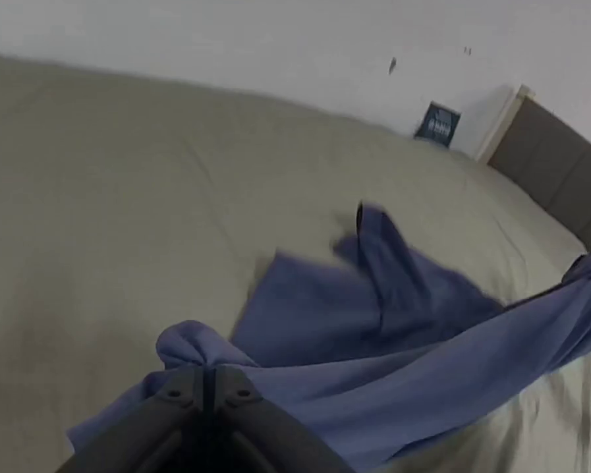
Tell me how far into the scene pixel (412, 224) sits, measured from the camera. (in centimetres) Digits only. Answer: 63.4
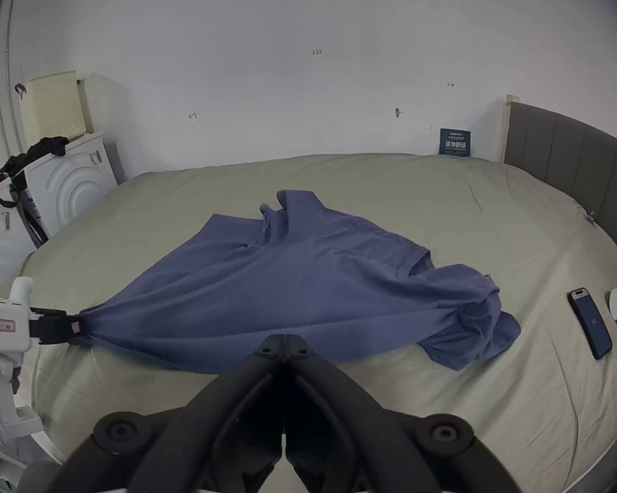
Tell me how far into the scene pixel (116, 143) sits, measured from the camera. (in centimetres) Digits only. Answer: 103.2
